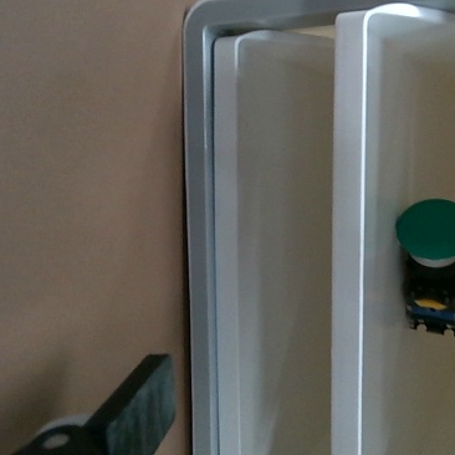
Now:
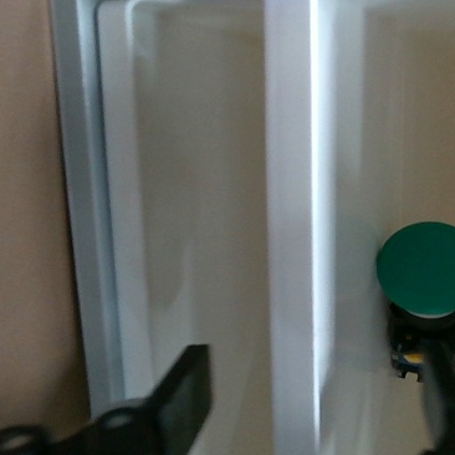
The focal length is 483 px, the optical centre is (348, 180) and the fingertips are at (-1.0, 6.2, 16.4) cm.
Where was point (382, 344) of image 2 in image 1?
[399, 297]
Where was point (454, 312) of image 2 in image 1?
[453, 263]
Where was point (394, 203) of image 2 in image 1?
[411, 185]
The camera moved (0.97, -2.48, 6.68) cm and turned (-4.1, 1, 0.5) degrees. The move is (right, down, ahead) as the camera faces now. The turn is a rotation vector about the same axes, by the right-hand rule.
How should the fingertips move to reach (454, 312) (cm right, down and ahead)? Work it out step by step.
Same point in image 1: (453, 263)
Lens distortion: small
With the camera's turn undone = (453, 263) rotated by (4.1, -1, -0.5) degrees = (444, 227)
Disparity in y = 227 - 312 = -85 px
Pixels from centre = 227 - 180 = 47 px
Depth = (focal length * move down - pixels from centre * move ahead) / disparity = (483 * (-2.48) - 47 * 6.68) / (-85) = (-1197.84 - 313.96) / (-85) = -1511.8 / (-85) = 17.8 cm
Right of the camera = (x - centre x) * depth / focal length = (454 - 348) * 17.8 / 483 = 3.9 cm
Down from the camera = (y - centre y) * depth / focal length = (312 - 180) * 17.8 / 483 = 4.9 cm
Offset = (right, down, depth) - fingertips = (3.9, 4.9, 17.8) - (-1.0, 6.2, 16.4) = (4.9, -1.3, 1.4) cm
Would closing now pinch that exact spot? maybe
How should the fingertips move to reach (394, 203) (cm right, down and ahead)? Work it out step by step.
Same point in image 1: (411, 185)
Lens distortion: small
With the camera's turn undone = (411, 185) rotated by (4.1, -1, -0.5) degrees = (402, 150)
Disparity in y = 150 - 203 = -53 px
Pixels from centre = 150 - 180 = -30 px
Depth = (focal length * move down - pixels from centre * move ahead) / disparity = (483 * (-2.48) - (-30) * 6.68) / (-53) = (-1197.84 - (-200.4)) / (-53) = -997.44 / (-53) = 18.8 cm
Right of the camera = (x - centre x) * depth / focal length = (394 - 348) * 18.8 / 483 = 1.8 cm
Down from the camera = (y - centre y) * depth / focal length = (203 - 180) * 18.8 / 483 = 0.9 cm
Offset = (right, down, depth) - fingertips = (1.8, 0.9, 18.8) - (-1.0, 6.2, 16.4) = (2.8, -5.3, 2.4) cm
Would closing now pinch that exact spot? no
